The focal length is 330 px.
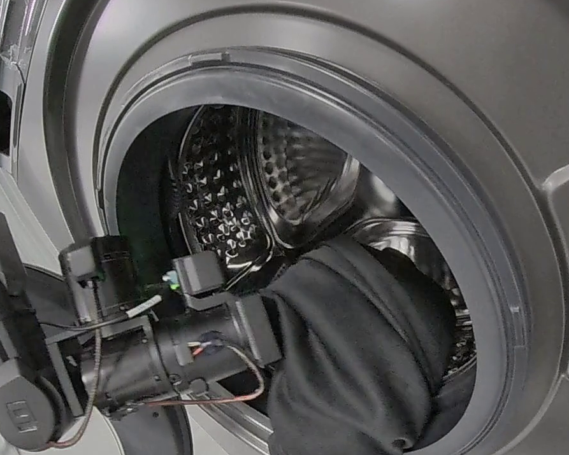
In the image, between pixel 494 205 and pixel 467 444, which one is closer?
pixel 494 205

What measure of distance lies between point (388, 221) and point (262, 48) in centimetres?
35.8

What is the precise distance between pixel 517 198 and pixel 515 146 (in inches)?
0.66

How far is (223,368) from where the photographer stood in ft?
0.673

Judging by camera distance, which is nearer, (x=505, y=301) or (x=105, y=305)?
(x=505, y=301)

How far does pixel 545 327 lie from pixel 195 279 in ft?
0.663

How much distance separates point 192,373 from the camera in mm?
201

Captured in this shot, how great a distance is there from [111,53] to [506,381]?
0.268 metres

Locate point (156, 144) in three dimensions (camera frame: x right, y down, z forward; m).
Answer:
(-0.087, -0.059, 0.228)

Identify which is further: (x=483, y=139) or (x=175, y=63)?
(x=175, y=63)

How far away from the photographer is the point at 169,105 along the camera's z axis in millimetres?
162

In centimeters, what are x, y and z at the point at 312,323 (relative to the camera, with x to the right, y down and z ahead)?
(1.7, 6.0, 20.4)

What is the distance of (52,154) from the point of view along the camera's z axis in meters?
0.262

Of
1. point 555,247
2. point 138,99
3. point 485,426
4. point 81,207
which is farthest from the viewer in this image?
point 81,207

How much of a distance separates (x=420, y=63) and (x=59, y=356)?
249 mm

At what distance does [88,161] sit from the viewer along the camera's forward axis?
0.252m

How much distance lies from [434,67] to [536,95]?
32mm

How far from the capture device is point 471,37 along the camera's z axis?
8.6 centimetres

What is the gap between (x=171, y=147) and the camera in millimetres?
262

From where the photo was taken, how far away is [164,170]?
10.79 inches

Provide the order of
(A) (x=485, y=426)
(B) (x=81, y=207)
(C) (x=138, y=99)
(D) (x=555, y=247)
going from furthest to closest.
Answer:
1. (B) (x=81, y=207)
2. (C) (x=138, y=99)
3. (A) (x=485, y=426)
4. (D) (x=555, y=247)

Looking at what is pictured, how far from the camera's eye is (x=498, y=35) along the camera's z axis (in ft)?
0.264

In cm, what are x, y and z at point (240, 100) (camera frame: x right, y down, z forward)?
(-1.8, -5.2, 13.7)
